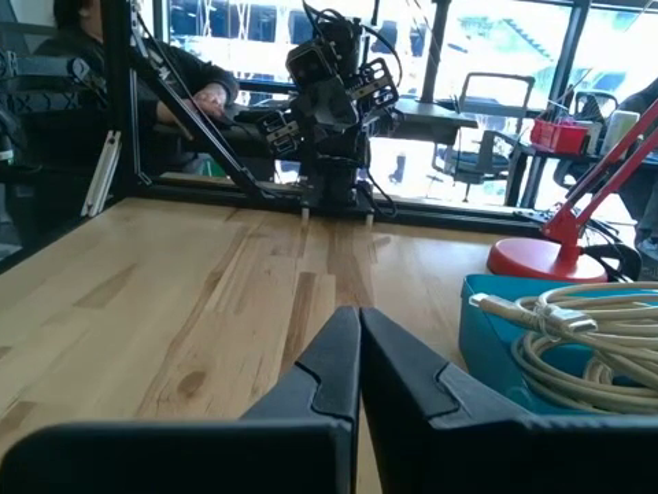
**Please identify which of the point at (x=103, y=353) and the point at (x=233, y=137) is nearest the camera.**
The nearer one is the point at (x=103, y=353).

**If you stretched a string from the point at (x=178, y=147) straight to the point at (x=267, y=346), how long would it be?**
The distance is about 64.8 centimeters.

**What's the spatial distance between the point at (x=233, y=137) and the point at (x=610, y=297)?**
That's roughly 89.4 centimeters.

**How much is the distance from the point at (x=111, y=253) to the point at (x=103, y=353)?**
Best guess: 21.0 centimeters.

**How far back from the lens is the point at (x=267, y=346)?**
40.4 centimeters or so.

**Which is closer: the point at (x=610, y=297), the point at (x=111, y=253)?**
The point at (x=610, y=297), by the look of it.

